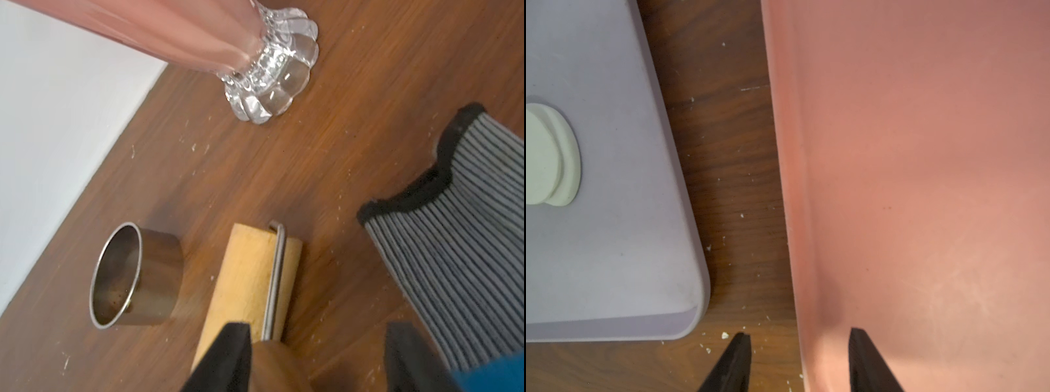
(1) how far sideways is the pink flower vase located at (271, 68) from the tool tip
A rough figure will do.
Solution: left by 0.02 meters
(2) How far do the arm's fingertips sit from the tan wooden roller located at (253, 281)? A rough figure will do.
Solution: approximately 0.09 meters
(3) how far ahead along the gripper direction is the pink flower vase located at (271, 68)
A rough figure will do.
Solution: approximately 0.18 meters
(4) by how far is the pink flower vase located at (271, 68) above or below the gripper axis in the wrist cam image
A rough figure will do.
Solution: up by 0.02 meters
